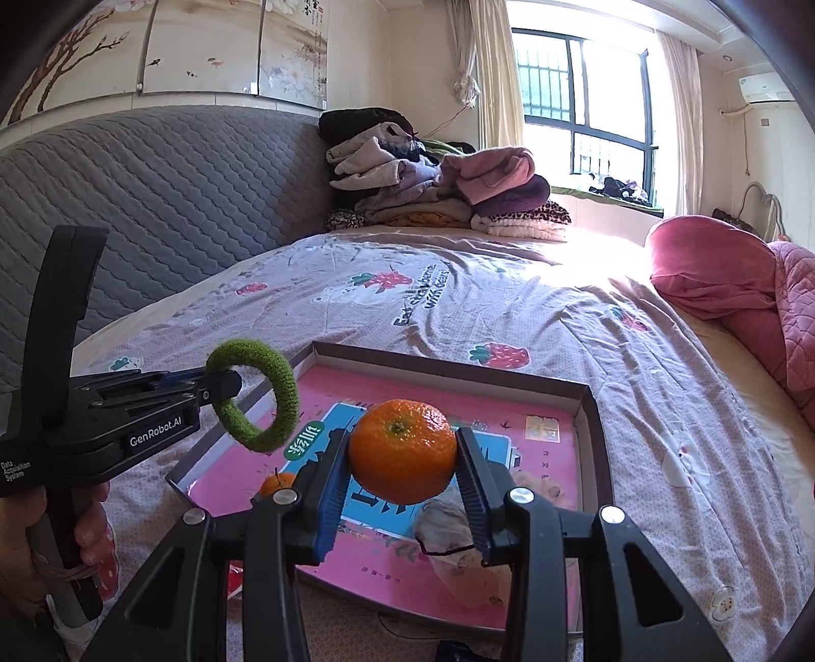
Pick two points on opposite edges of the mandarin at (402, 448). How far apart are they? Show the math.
Actual size ~ 3.8 cm
Opposite edges: (397, 504), (408, 399)
Size in the image = sqrt((408 - 397)**2 + (504 - 399)**2) = 106 px
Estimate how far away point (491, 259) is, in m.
0.68
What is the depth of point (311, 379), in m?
0.33
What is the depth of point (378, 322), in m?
0.44
